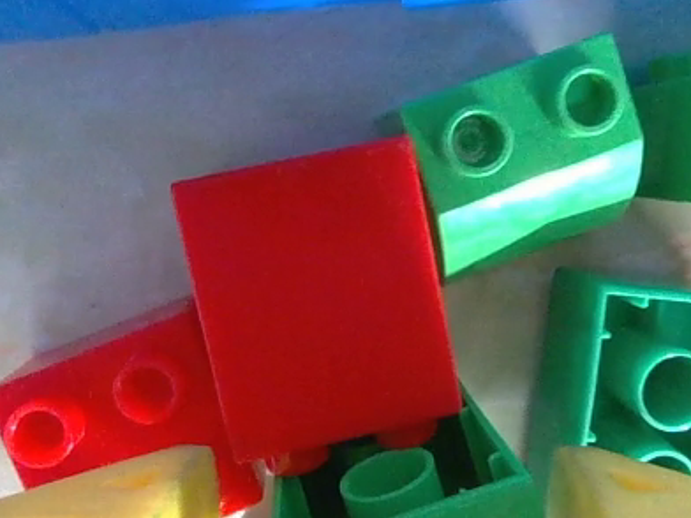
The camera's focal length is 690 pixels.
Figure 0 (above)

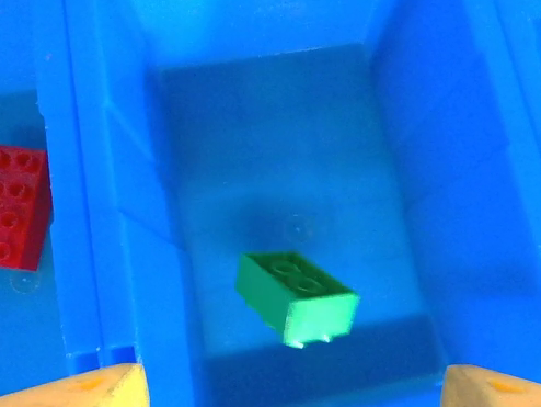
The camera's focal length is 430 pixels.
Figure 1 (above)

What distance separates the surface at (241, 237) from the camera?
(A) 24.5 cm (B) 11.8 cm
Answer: (A)
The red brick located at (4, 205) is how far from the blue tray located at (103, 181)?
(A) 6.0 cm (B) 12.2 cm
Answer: (B)
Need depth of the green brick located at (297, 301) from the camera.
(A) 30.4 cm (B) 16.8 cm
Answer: (B)
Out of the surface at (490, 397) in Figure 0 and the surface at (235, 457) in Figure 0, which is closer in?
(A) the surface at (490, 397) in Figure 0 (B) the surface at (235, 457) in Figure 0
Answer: (B)
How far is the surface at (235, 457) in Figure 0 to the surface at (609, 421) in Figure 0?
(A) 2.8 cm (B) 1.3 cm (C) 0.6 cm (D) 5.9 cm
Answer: (D)
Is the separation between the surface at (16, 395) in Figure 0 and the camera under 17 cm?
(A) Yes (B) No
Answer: (A)
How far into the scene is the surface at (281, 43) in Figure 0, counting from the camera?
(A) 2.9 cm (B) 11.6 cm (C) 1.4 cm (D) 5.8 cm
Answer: (B)
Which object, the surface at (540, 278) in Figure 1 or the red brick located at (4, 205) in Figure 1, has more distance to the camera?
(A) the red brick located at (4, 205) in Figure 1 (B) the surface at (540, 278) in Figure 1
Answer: (A)
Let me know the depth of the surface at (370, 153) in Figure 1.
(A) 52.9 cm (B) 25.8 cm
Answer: (B)
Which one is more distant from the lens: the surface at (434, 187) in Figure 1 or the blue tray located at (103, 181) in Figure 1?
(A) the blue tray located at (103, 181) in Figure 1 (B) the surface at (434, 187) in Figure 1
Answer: (B)
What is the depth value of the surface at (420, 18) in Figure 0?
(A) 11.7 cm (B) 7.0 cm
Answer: (A)
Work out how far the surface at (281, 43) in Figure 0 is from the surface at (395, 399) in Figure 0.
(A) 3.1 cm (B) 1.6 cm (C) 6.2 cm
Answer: (C)
